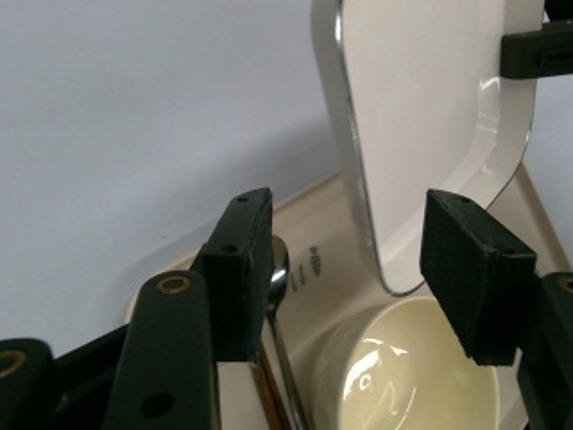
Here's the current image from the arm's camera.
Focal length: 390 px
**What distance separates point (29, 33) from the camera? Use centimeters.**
The depth is 22.2 cm.

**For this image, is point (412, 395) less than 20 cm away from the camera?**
no

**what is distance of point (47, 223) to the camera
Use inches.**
Around 8.2 in.

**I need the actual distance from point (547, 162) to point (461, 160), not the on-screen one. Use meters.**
My estimate is 0.264 m.

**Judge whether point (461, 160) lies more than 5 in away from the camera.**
yes

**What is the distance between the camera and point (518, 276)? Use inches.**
The camera is 2.8 in from point (518, 276).

